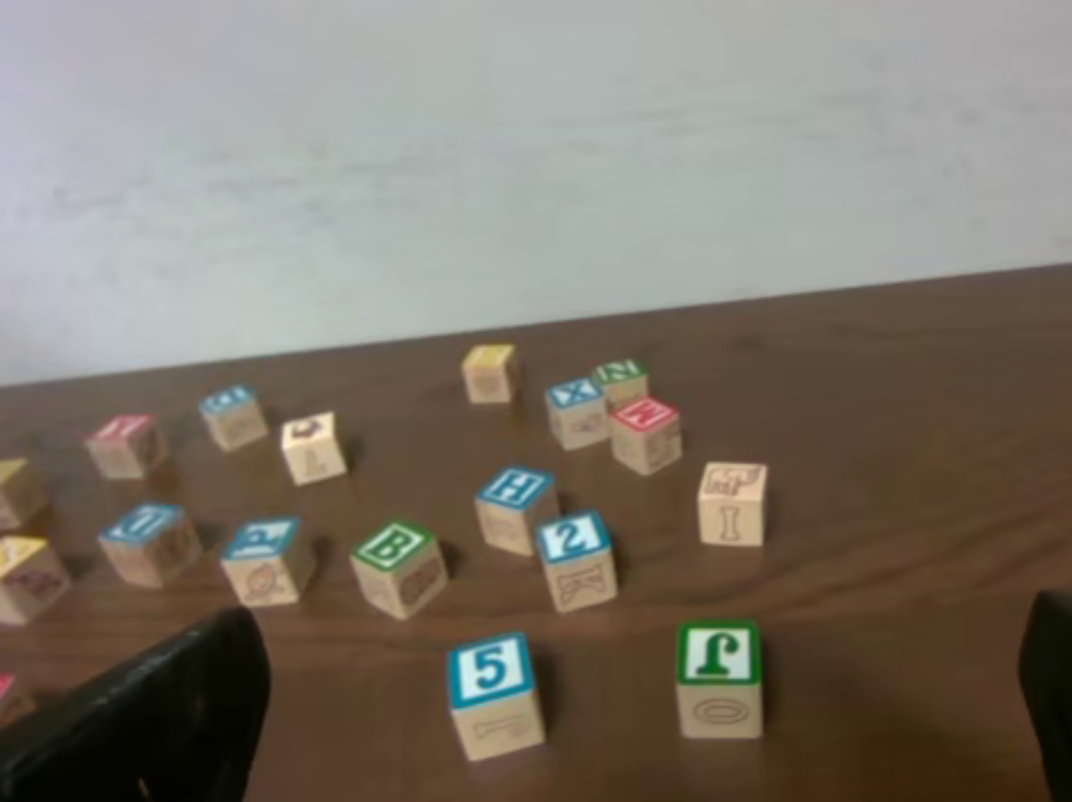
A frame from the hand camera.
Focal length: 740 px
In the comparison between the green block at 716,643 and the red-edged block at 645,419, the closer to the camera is the green block.
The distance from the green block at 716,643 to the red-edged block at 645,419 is 6.6 inches.
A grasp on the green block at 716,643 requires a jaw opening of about 1.2 inches.
